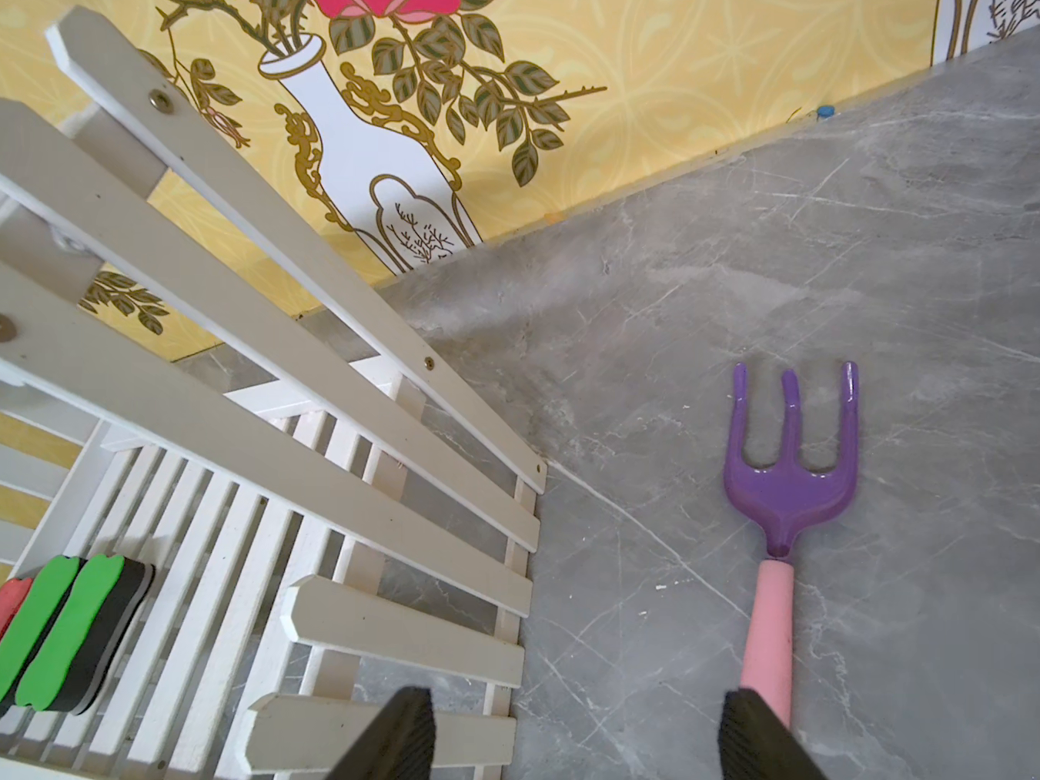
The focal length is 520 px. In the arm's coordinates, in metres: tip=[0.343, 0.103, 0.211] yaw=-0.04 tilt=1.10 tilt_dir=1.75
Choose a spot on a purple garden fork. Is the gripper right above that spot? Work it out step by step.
Purple garden fork: pixel (792, 466)
Where the gripper would land: (737, 764)
Gap right in the image: about 0.056 m
Gap up in the image: about 0.136 m
Image right, in the arm's axes = (cos(yaw), sin(yaw)) = (cos(-0.04), sin(-0.04)) = (0.999, -0.040)
Image up, in the arm's axes = (-sin(yaw), cos(yaw)) = (0.040, 0.999)
Move = gap right * image right + gap up * image up = 0.056 * (0.999, -0.040) + 0.136 * (0.040, 0.999) = (0.061, 0.134) m
New position = tip + move = (0.343, 0.103) + (0.061, 0.134) = (0.404, 0.237) m
Distance to move = sqrt(0.061^2 + 0.134^2) = 0.147 m
Lined up (within 0.02 m)? 0.147 >= 0.02, so no
